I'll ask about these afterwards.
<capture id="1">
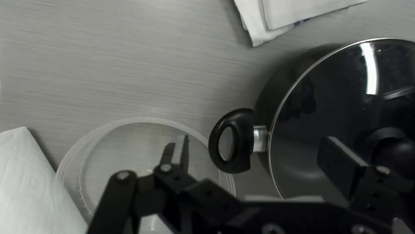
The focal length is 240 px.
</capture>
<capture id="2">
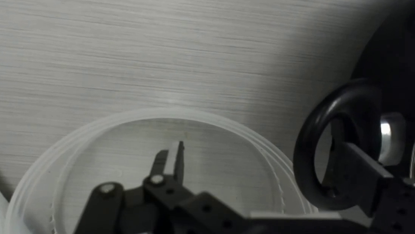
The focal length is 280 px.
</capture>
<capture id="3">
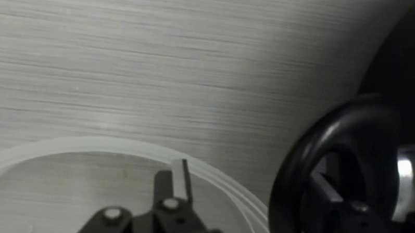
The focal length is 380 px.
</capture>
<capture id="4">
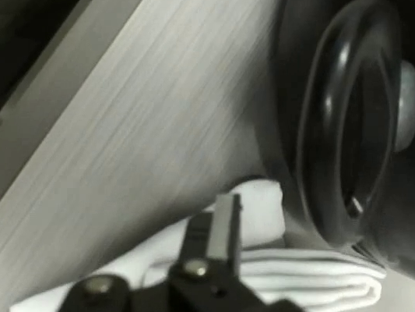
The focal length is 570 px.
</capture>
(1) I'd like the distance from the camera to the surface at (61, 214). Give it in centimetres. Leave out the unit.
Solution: 24.4
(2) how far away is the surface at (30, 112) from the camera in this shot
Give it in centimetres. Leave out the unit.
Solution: 24.3
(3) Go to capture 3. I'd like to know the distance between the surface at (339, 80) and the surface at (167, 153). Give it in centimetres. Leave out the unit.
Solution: 12.1
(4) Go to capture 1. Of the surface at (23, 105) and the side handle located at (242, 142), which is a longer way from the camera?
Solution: surface at (23, 105)
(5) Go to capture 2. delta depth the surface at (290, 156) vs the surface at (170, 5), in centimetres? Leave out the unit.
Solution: 4.6
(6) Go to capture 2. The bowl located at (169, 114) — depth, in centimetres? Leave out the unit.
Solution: 25.5
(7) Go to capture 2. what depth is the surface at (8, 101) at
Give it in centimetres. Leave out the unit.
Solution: 24.8
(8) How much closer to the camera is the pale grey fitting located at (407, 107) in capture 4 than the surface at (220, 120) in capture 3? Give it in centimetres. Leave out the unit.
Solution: 3.5
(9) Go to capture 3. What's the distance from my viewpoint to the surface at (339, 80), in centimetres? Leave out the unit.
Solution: 25.9
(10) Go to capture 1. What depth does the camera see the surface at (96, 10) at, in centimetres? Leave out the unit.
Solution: 33.0
